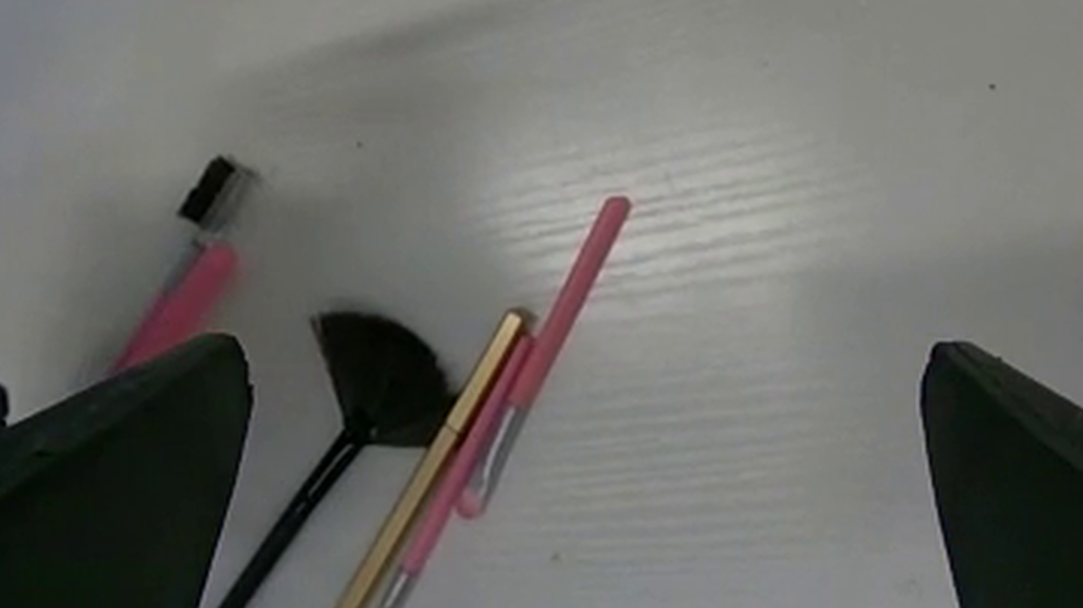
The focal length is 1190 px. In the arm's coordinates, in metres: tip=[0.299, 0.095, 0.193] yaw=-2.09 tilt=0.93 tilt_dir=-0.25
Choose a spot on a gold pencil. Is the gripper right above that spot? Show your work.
Gold pencil: pixel (367, 579)
Going straight down, the gripper lands at: (837, 296)
Error right in the picture: about -0.139 m
Error up in the picture: about -0.087 m
Picture right, in the arm's axes = (cos(yaw), sin(yaw)) = (cos(-2.09), sin(-2.09)) = (-0.496, -0.868)
Picture up, in the arm's axes = (-sin(yaw), cos(yaw)) = (0.868, -0.496)
Move = error right * picture right + error up * picture up = -0.139 * (-0.496, -0.868) + (-0.087) * (0.868, -0.496) = (-0.007, 0.164) m
New position = tip + move = (0.299, 0.095) + (-0.007, 0.164) = (0.292, 0.259) m
Distance to move = sqrt((-0.007)^2 + 0.164^2) = 0.164 m
Lined up (within 0.02 m)? 0.164 >= 0.02, so no
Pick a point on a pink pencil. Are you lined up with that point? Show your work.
Pink pencil: pixel (615, 210)
Going straight down, the gripper lands at: (837, 296)
Error right in the picture: about -0.062 m
Error up in the picture: about 0.023 m
Picture right, in the arm's axes = (cos(yaw), sin(yaw)) = (cos(-2.09), sin(-2.09)) = (-0.496, -0.868)
Picture up, in the arm's axes = (-sin(yaw), cos(yaw)) = (0.868, -0.496)
Move = error right * picture right + error up * picture up = -0.062 * (-0.496, -0.868) + 0.023 * (0.868, -0.496) = (0.051, 0.042) m
New position = tip + move = (0.299, 0.095) + (0.051, 0.042) = (0.350, 0.137) m
Distance to move = sqrt(0.051^2 + 0.042^2) = 0.066 m
Lined up (within 0.02 m)? 0.066 >= 0.02, so no
